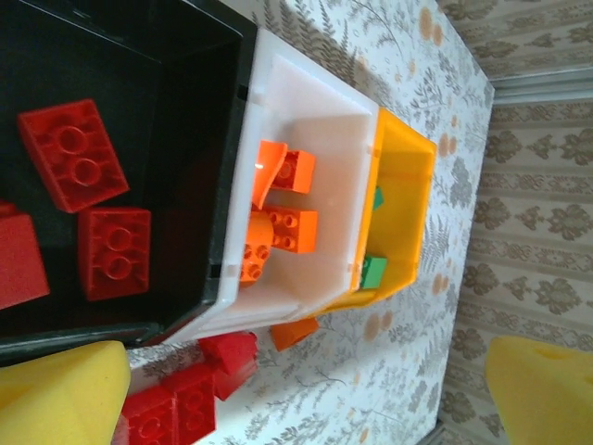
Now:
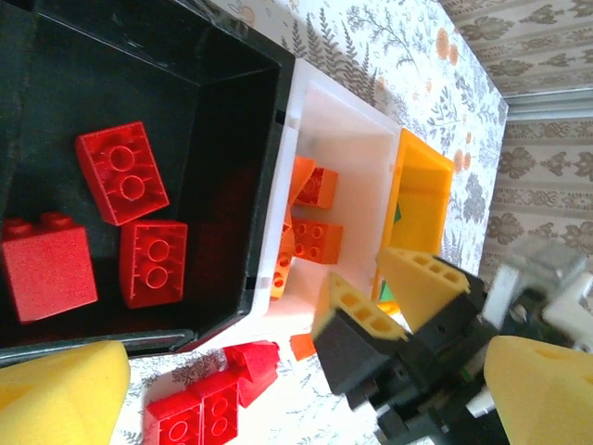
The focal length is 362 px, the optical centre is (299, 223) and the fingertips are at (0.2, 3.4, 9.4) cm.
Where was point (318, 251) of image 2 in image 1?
[292, 240]
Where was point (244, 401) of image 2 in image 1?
[221, 394]
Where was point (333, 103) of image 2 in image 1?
[304, 80]
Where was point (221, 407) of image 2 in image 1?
[196, 401]
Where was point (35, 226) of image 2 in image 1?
out of view
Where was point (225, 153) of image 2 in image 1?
[187, 133]
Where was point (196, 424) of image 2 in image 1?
[170, 419]
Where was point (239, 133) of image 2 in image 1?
[200, 112]
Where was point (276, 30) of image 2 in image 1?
[247, 6]
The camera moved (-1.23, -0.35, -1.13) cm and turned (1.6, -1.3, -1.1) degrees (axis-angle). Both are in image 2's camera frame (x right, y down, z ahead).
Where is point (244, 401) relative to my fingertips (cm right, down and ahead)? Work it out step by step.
In image 1: (221, 394)
Lens distortion: small
Corrected for the turn = (221, 394) rotated by (-1.6, 1.3, 1.1) degrees = (225, 404)
Shift in x = 225 - 244 = -19 px
Pixels from centre = 225 - 299 = -74 px
Depth = (focal length · move right - pixels from centre · move ahead) / shift = (362 · (-1.23) - (-74) · (-1.13)) / (-19) = (-445.26 - 83.62) / (-19) = -528.88 / (-19) = 27.8 cm
Right of the camera ≈ -4.3 cm
Down from the camera ≈ 13.8 cm
From the fingertips = (right, down, depth) - fingertips = (-4.3, 13.8, 27.8) - (0.2, 3.4, 9.4) = (-4.5, 10.4, 18.4) cm
Would closing now pinch that exact spot? no
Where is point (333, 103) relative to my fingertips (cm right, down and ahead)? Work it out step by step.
In image 1: (304, 80)
Lens distortion: small
Corrected for the turn = (304, 80) rotated by (-1.6, 1.3, 1.1) degrees = (315, 92)
Shift in x = 315 - 333 = -18 px
Pixels from centre = 315 - 299 = 16 px
Depth = (focal length · move right - pixels from centre · move ahead) / shift = (362 · (-1.23) - 16 · (-1.13)) / (-18) = (-445.26 - (-18.08)) / (-18) = -427.18 / (-18) = 23.7 cm
Right of the camera = (x - centre x) · depth / focal length = (333 - 299) · 23.7 / 362 = 2.2 cm
Down from the camera = (y - centre y) · depth / focal length = (103 - 223) · 23.7 / 362 = -7.9 cm
From the fingertips = (right, down, depth) - fingertips = (2.2, -7.9, 23.7) - (0.2, 3.4, 9.4) = (2.0, -11.3, 14.3) cm
Would closing now pinch that exact spot? no
